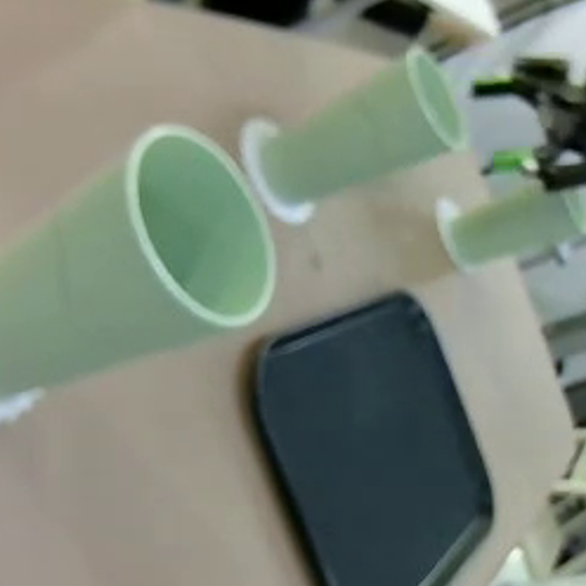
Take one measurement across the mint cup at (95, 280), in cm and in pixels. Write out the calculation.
Physical size ≈ 7.1 cm
Edges: (46, 219), (152, 351)
Size in pixels = √((152 - 46)² + (351 - 219)²) = 169 px
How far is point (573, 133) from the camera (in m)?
0.74
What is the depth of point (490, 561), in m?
0.86
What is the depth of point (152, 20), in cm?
64.0
